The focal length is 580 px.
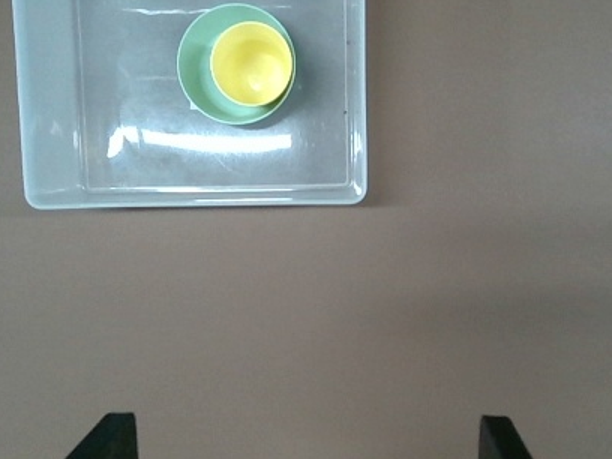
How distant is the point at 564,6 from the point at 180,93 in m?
0.43

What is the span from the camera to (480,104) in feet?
2.04

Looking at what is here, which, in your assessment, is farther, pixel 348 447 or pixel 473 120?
pixel 348 447

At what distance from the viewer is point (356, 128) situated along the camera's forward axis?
59.7 cm

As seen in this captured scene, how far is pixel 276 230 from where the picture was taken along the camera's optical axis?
2.133 feet

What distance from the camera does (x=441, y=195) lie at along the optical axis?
63.4 centimetres

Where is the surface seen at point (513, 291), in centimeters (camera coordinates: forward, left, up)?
(63.8, -23.3, -7.0)

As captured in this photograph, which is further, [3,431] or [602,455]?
[3,431]

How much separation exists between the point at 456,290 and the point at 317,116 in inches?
9.74

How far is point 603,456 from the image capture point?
2.128 feet

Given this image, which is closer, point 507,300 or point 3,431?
point 507,300

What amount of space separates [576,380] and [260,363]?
0.36 m

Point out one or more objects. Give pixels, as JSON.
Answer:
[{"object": "clear bin", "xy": [47, 77]}]

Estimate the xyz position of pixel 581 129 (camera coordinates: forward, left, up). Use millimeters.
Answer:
(618, -302, 110)

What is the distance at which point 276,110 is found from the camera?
25.01 inches

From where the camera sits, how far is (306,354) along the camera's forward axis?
2.166 ft

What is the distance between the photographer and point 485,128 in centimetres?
62.4

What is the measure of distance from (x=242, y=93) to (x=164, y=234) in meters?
0.18
